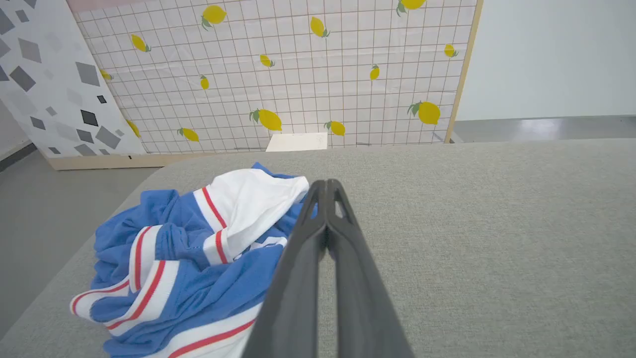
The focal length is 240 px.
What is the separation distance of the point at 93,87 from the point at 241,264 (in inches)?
43.38

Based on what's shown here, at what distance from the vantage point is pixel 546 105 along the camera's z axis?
3.419 ft

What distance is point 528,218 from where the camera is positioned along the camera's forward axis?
26.2 cm

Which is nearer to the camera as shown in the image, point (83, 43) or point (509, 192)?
point (509, 192)

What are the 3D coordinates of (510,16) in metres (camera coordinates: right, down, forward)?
(0.713, -0.566, 0.858)

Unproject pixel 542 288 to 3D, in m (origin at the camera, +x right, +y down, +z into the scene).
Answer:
(0.195, 0.104, 0.200)

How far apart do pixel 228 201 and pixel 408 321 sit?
205 millimetres

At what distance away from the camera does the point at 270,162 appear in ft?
1.37

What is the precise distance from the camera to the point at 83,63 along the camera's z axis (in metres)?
0.82

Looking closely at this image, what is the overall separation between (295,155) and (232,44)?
0.57 m

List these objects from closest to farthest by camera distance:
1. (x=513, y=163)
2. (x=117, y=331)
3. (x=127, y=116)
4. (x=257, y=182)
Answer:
1. (x=117, y=331)
2. (x=257, y=182)
3. (x=513, y=163)
4. (x=127, y=116)

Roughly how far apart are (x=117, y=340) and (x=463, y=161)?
0.45 meters

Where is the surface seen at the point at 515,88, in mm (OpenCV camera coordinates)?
(846, -348, 1009)

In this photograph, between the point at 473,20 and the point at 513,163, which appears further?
the point at 473,20

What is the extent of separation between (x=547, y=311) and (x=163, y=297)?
0.30 meters

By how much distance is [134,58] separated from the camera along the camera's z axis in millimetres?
816

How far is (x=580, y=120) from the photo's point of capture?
107.2cm

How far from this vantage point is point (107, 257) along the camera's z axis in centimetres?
23.4

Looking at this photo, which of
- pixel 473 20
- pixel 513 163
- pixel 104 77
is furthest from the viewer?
pixel 104 77

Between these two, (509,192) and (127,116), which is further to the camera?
(127,116)

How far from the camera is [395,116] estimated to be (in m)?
0.90

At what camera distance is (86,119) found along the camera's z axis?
96.7 centimetres

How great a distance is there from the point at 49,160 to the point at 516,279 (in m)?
1.76
